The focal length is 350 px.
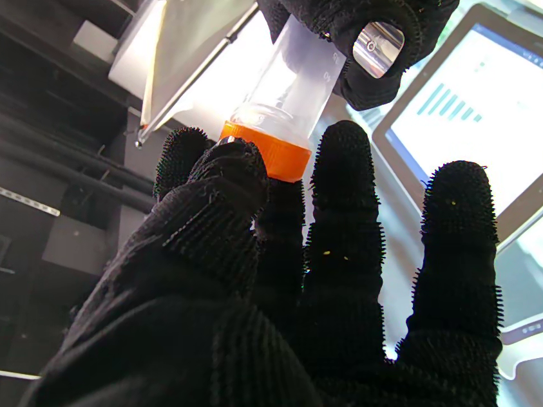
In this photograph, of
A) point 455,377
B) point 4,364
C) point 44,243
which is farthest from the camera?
point 44,243

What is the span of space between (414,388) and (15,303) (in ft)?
7.445

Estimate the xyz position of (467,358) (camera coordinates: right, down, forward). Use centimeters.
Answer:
(5.5, 4.3, 10.2)

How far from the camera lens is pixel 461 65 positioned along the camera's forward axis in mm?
769

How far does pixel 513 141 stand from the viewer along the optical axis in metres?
0.644

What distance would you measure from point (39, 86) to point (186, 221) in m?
3.339

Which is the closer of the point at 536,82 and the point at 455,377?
the point at 455,377

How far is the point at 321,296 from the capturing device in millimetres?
120

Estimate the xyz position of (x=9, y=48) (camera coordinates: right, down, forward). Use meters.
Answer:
(-1.989, -1.172, 2.506)

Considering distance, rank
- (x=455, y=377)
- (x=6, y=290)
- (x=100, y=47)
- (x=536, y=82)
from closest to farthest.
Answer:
(x=455, y=377), (x=536, y=82), (x=6, y=290), (x=100, y=47)

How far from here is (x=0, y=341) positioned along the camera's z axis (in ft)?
5.520

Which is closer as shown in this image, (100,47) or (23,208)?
(23,208)

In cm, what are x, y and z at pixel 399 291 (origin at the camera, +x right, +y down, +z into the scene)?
(23.3, 16.0, 66.0)

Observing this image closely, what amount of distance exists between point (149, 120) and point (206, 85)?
0.290 m

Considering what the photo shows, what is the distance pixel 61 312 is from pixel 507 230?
7.031 ft

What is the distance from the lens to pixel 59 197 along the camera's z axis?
227.4 centimetres

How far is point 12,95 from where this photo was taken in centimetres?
250.3

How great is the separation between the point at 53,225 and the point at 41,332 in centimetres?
66.8

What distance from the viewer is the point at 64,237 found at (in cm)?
216.1

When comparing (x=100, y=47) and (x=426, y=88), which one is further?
(x=100, y=47)

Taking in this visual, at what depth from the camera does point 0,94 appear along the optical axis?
2.413 meters

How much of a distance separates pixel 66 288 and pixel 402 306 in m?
2.017

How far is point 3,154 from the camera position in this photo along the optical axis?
213.5 cm
